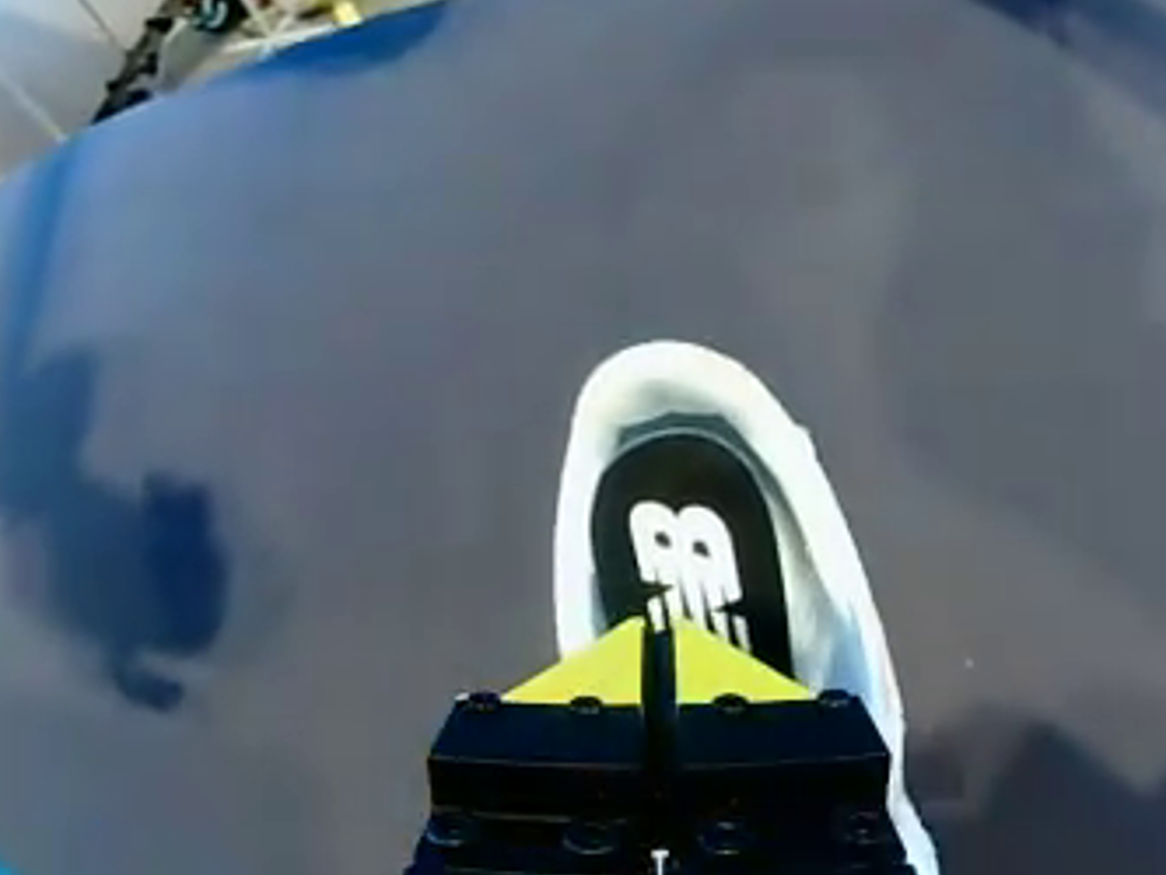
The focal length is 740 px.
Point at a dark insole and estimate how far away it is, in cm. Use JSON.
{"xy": [681, 512], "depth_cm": 22.1}
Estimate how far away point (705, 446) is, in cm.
21.8
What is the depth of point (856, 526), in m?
0.284
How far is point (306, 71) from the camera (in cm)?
49.0
